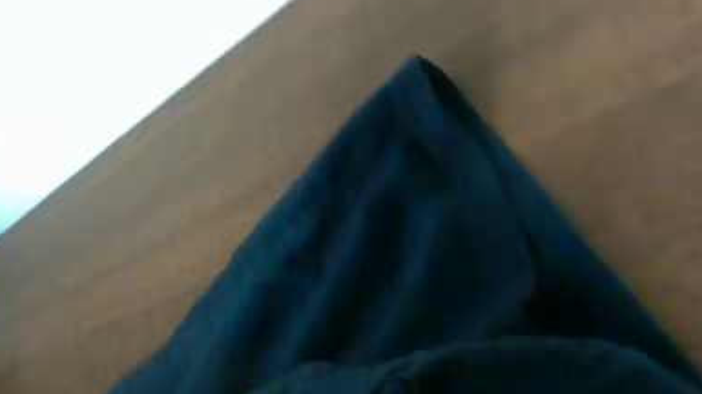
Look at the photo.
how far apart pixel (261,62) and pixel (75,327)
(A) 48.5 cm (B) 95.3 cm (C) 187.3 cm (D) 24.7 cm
D

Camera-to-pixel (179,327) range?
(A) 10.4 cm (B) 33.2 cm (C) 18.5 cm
B

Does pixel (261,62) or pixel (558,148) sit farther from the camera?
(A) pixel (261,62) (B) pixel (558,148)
A

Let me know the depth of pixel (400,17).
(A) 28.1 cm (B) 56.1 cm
A

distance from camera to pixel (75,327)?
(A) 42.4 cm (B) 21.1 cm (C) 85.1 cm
A

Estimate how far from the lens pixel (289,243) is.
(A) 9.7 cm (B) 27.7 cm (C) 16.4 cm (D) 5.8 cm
B

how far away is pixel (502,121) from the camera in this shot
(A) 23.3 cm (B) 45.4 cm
A

